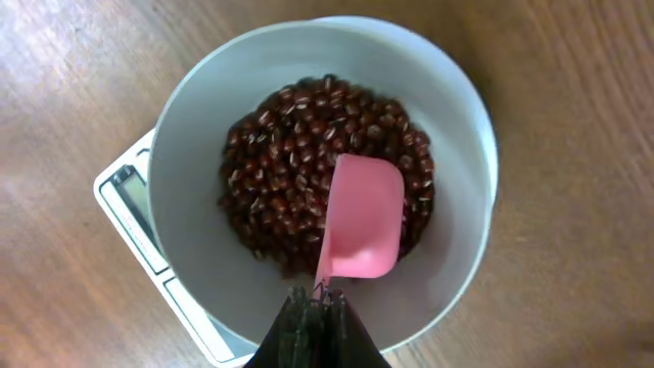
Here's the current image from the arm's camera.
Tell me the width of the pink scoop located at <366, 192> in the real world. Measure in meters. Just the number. 0.03
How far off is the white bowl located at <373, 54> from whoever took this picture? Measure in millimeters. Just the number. 112
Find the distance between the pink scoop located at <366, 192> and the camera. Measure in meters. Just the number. 0.12
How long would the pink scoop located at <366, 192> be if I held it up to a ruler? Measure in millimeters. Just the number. 45
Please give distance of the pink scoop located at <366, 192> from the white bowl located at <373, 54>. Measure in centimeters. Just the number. 5
